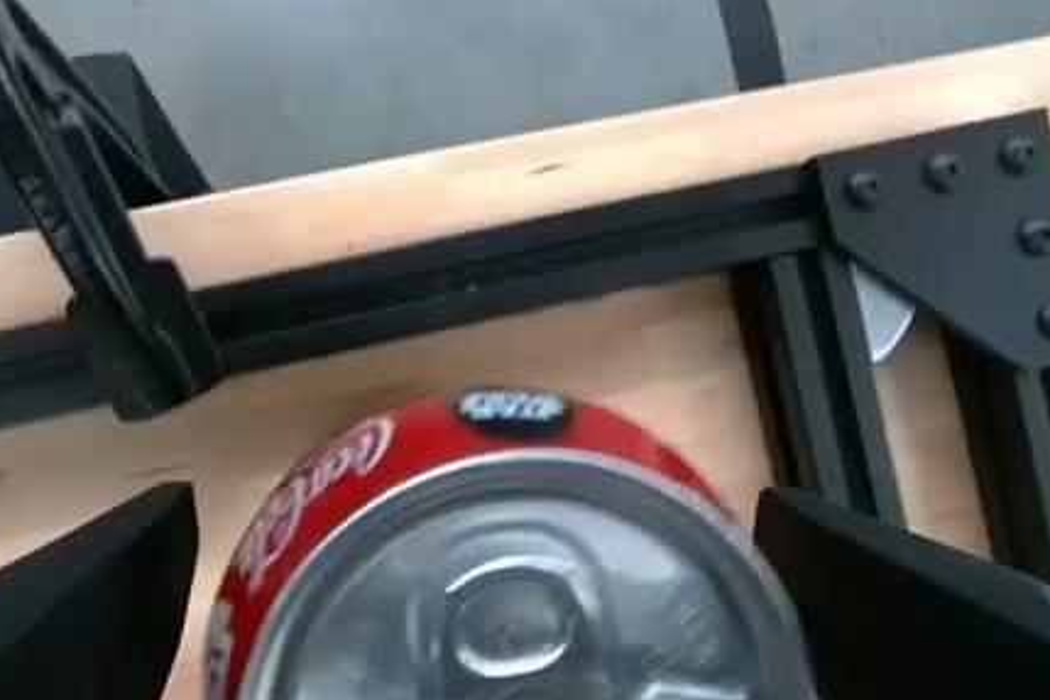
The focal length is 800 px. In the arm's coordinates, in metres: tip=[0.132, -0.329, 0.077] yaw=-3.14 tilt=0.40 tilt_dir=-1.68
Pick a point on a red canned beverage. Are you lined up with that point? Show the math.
Red canned beverage: pixel (507, 647)
Spot straight below the gripper: (497, 515)
Offset right in the picture ≈ -0.002 m
Offset up in the picture ≈ -0.011 m
Picture right, in the arm's axes = (cos(yaw), sin(yaw)) = (cos(-3.14), sin(-3.14)) = (-1.000, -0.002)
Picture up, in the arm's axes = (-sin(yaw), cos(yaw)) = (0.002, -1.000)
Move = offset right × picture right + offset up × picture up = -0.002 × (-1.000, -0.002) + (-0.011) × (0.002, -1.000) = (0.002, 0.011) m
New position = tip + move = (0.132, -0.329) + (0.002, 0.011) = (0.134, -0.318) m
Distance to move = √(0.002² + 0.011²) = 0.011 m
Lined up (within 0.02 m)? 0.011 < 0.02, so yes
